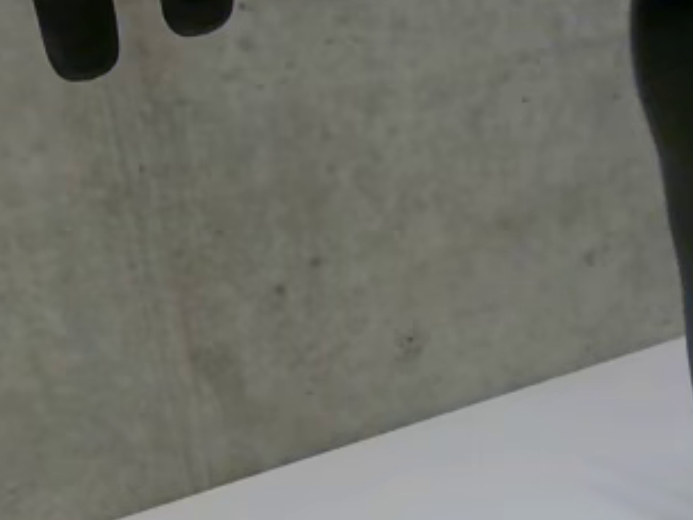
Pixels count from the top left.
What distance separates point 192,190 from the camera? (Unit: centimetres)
About 71.5 centimetres from the camera.

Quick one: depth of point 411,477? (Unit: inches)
Roughly 28.1 inches.

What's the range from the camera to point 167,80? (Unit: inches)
Somewhere near 27.5 inches.

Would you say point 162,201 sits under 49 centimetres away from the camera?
No.

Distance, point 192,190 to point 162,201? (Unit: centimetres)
Somewhere around 2.6 centimetres.

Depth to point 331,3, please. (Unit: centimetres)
Somewhere near 75.1 centimetres.

